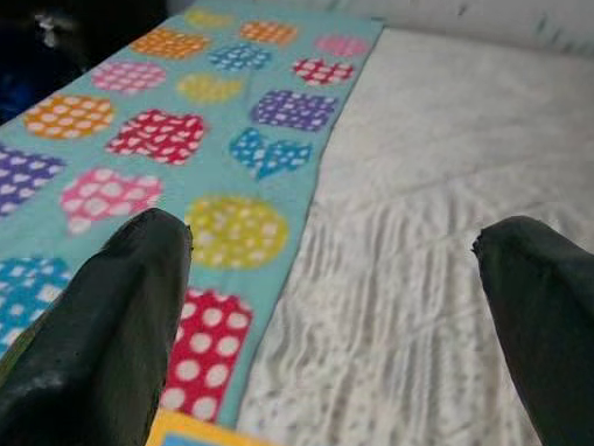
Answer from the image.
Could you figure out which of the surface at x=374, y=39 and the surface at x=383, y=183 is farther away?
The surface at x=374, y=39.
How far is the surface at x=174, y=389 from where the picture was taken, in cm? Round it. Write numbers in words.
Forty-one centimetres.
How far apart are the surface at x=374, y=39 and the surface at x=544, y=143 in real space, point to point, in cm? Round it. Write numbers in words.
Fifty-one centimetres.
